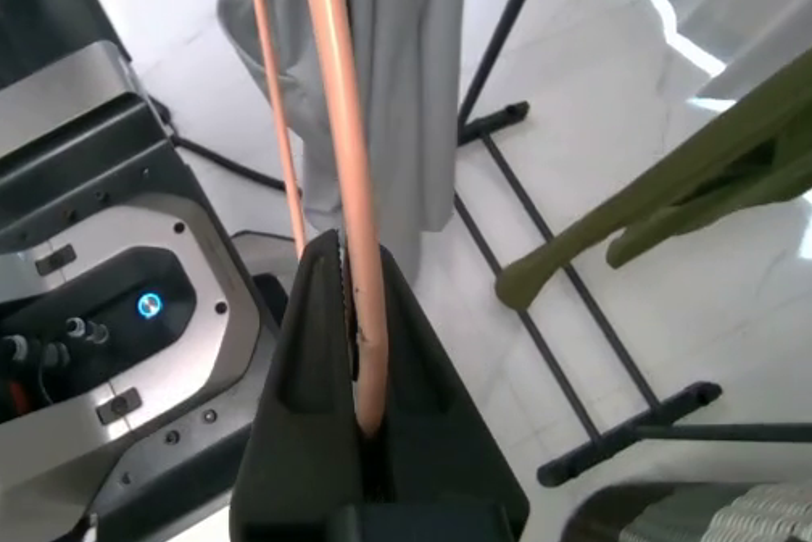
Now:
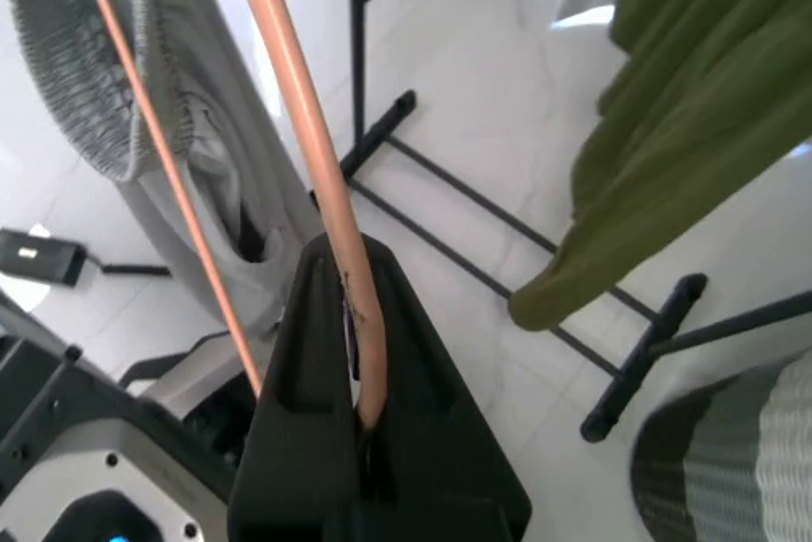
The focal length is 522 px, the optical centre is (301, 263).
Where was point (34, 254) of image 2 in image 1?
hidden
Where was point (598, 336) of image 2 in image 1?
[594, 397]
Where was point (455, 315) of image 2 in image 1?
[472, 320]
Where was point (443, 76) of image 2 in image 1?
[562, 103]
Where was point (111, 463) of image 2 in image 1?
[178, 230]
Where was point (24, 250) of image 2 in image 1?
hidden
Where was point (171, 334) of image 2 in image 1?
hidden
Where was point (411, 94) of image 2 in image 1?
[525, 106]
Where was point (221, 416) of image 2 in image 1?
hidden
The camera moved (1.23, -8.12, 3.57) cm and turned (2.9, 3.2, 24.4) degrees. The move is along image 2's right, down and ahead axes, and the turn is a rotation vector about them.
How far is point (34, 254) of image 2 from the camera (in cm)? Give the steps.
Same point in image 1: hidden, so can't triangulate
Depth by eye ~ 114.5 cm
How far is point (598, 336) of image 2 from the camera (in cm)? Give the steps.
Same point in image 1: (594, 397)
Lens distortion: small
Corrected for the turn = (594, 397) rotated by (-2.9, -3.2, -24.4) degrees = (593, 295)
Parallax in y = 295 - 336 = -41 px
Pixels from centre = 295 - 263 = 32 px
Depth = (focal length * move down - pixels from centre * move ahead) / parallax = (522 * (-8.12) - 32 * 3.57) / (-41) = (-4238.64 - 114.24) / (-41) = -4352.88 / (-41) = 106.2 cm
